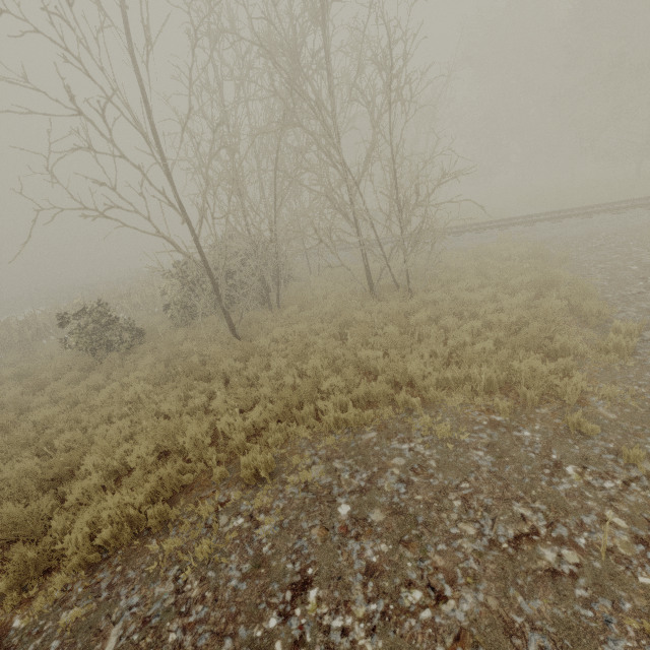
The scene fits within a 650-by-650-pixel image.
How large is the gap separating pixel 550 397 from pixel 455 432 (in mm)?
1798

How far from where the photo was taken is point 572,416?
4.77 metres

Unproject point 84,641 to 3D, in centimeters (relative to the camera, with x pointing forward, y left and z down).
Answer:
(362, 268, 352)

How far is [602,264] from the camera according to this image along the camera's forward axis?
1044 cm

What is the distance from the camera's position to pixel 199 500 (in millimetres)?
5133

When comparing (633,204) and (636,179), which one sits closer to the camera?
(633,204)

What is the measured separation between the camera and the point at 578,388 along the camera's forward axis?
501 cm

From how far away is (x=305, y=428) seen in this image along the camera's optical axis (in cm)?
600

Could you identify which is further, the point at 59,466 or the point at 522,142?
the point at 522,142

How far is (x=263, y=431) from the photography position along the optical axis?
605cm

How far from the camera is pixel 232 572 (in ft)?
13.0

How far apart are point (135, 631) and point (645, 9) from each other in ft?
104

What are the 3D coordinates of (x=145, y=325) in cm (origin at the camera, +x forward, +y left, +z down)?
(1367, 754, 2)

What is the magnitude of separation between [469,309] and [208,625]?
8.14 meters

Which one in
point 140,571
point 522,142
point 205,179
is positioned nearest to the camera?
point 140,571

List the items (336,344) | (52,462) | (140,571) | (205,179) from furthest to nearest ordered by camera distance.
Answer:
(205,179)
(336,344)
(52,462)
(140,571)

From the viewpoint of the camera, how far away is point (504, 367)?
20.2ft

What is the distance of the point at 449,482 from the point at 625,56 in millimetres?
23854

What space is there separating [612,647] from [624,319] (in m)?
6.80

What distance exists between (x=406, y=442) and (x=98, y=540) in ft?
15.3

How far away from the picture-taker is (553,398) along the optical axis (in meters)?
5.46

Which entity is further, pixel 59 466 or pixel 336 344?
pixel 336 344
